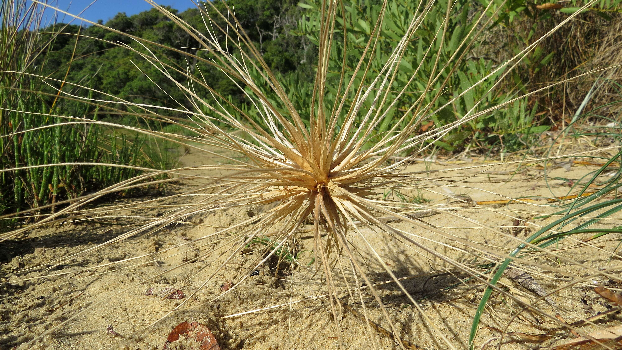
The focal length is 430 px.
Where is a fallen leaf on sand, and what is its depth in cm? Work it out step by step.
Pixel: (167, 293)
Endpoints: (142, 293), (185, 294)
Span in pixels = sqrt((185 - 142)^2 + (294 - 293)^2) = 43 px
Real span: about 1.9 cm
Depth = focal length * real span / span in pixels = 430 * 1.9 / 43 = 19.0 cm
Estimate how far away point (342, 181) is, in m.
0.17
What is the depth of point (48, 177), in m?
0.26
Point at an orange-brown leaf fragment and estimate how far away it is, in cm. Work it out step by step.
Pixel: (194, 335)
Endpoints: (170, 332), (218, 342)
Span in pixels = sqrt((218 - 170)^2 + (342 - 332)^2) = 49 px
Real span: about 1.8 cm
Depth = focal length * real span / span in pixels = 430 * 1.8 / 49 = 15.8 cm
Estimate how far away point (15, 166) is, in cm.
24.9
